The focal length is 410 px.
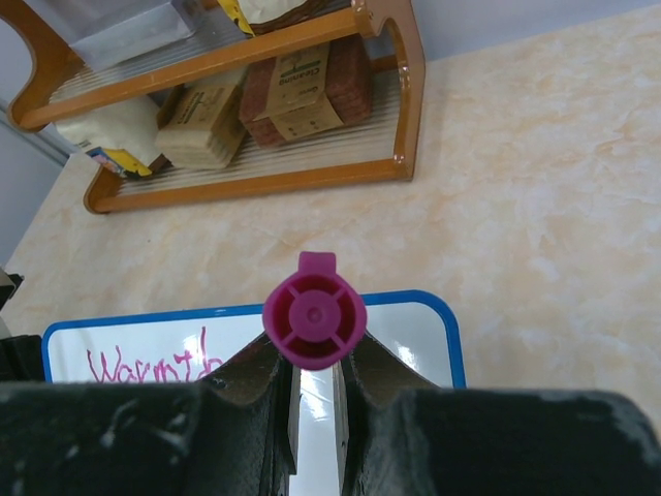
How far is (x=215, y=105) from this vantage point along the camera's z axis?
506 millimetres

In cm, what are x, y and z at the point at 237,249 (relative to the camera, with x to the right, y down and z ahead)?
(-10.8, -0.2, 47.0)

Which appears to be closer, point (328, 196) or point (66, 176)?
point (328, 196)

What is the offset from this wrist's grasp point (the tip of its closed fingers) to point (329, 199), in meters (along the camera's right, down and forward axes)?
(0.003, -0.077, 0.300)

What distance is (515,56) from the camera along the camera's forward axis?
1.455 feet

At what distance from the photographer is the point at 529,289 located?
12.41 inches

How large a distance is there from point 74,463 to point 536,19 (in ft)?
1.798

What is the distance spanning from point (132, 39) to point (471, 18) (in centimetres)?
38.5

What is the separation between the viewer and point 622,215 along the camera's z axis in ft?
1.031

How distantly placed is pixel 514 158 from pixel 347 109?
180mm

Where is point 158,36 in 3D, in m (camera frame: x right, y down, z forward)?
(-0.190, -0.238, 0.443)

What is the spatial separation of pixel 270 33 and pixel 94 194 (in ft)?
1.337

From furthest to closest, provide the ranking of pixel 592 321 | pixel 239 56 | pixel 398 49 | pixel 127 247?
pixel 127 247, pixel 398 49, pixel 239 56, pixel 592 321

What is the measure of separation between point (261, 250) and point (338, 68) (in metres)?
0.213

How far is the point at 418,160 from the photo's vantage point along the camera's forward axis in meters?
0.425

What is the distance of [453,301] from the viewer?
0.336m

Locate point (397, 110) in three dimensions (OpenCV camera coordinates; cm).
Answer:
(7.5, -15.8, 45.2)

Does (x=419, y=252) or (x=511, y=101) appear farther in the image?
(x=511, y=101)

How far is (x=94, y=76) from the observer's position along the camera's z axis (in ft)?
1.647

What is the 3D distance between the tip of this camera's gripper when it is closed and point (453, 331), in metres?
0.081

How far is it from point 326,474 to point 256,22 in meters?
0.351

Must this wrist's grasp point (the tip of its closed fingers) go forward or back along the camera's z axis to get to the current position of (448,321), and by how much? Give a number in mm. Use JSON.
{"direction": "forward", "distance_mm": 47}

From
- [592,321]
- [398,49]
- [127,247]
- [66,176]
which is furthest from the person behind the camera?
[66,176]

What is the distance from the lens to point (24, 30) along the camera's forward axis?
1.714 feet

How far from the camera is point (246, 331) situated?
9.38 inches

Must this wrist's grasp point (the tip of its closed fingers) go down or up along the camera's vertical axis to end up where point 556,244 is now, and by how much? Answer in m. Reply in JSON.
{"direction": "up", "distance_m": 0.026}

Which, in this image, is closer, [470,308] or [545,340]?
[545,340]
